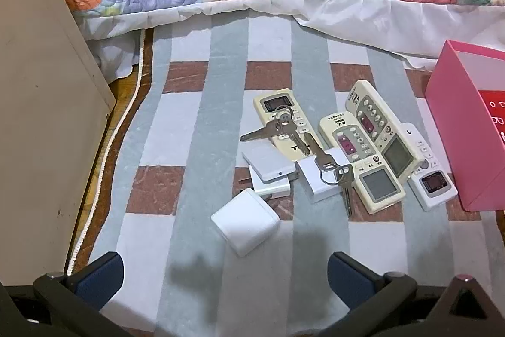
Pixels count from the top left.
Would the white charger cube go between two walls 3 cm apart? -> No
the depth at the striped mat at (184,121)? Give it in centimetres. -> 44.9 cm
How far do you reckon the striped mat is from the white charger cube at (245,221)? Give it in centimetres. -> 19.2 cm
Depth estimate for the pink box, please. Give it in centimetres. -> 28.5 cm
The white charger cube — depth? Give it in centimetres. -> 32.4 cm
